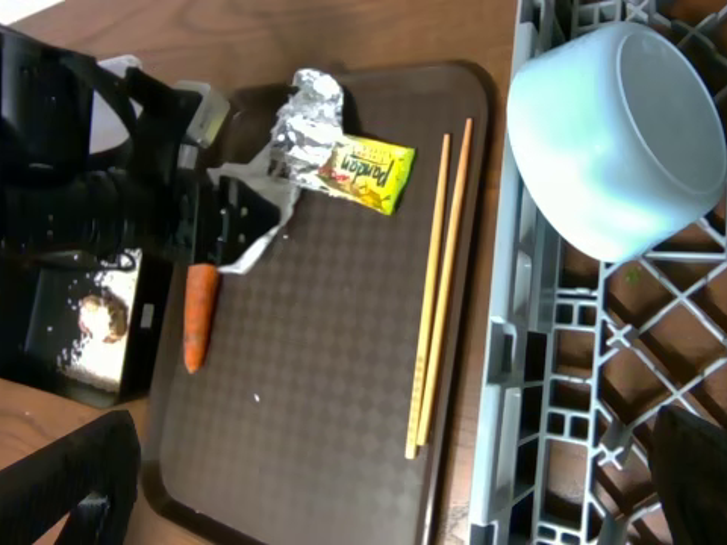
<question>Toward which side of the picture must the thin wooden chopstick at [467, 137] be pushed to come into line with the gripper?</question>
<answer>left</answer>
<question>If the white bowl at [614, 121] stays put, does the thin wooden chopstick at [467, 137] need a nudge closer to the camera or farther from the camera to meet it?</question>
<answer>closer</answer>
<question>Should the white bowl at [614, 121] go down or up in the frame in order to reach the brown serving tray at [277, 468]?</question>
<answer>down</answer>
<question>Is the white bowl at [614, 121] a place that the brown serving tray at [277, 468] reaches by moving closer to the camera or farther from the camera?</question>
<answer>closer</answer>
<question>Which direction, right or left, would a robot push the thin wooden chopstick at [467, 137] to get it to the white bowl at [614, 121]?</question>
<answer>right</answer>
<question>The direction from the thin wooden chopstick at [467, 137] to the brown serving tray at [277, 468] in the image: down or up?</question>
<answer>down</answer>
